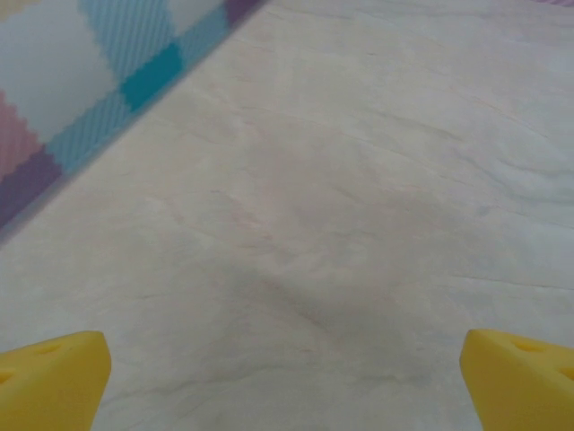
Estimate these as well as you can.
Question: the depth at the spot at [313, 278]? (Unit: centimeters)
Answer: About 19.7 centimeters from the camera.

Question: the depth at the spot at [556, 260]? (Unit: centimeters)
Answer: About 19.7 centimeters from the camera.

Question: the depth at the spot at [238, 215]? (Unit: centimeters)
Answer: About 22.3 centimeters from the camera.

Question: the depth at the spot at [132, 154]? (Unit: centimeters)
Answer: About 25.5 centimeters from the camera.

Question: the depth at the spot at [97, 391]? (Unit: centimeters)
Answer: About 8.8 centimeters from the camera.

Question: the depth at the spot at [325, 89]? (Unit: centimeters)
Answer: About 28.8 centimeters from the camera.

